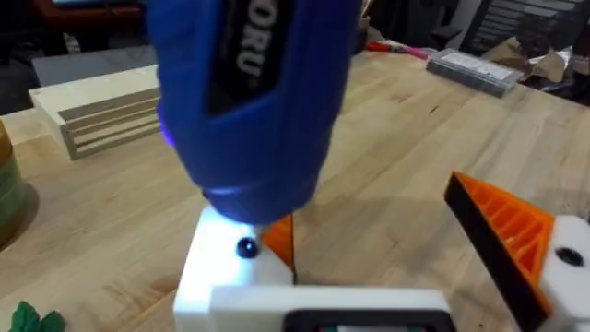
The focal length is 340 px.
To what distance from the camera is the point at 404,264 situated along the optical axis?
0.357 metres

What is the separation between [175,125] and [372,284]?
28.9cm

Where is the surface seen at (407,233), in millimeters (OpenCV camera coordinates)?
(134, 75, 392)

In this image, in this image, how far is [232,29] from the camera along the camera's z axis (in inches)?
3.28

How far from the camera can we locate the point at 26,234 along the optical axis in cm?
33.1

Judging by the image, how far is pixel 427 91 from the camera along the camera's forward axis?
0.731m

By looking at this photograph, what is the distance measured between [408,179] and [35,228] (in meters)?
0.448

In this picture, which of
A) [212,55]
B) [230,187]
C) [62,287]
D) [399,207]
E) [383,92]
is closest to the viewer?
[212,55]

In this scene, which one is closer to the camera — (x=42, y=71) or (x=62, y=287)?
(x=62, y=287)

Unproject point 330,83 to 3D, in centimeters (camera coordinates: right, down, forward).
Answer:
(1.1, -2.4, 9.3)

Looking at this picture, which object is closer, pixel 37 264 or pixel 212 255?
pixel 212 255

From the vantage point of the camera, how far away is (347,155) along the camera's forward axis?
50.6 centimetres

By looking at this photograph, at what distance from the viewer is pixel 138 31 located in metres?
1.413

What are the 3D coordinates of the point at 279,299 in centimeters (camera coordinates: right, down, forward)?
(-0.4, 3.6, 9.3)

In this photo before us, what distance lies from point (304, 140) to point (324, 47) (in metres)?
0.028

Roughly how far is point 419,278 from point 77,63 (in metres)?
1.412

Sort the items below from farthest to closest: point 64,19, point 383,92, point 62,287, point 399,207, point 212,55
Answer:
1. point 64,19
2. point 383,92
3. point 399,207
4. point 62,287
5. point 212,55

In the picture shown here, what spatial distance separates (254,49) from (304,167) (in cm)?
4.2

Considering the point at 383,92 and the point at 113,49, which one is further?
the point at 113,49

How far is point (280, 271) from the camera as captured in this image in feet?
0.365

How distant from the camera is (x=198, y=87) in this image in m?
0.090

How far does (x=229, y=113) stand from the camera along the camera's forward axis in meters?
0.092

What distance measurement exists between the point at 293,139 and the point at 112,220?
0.328 m
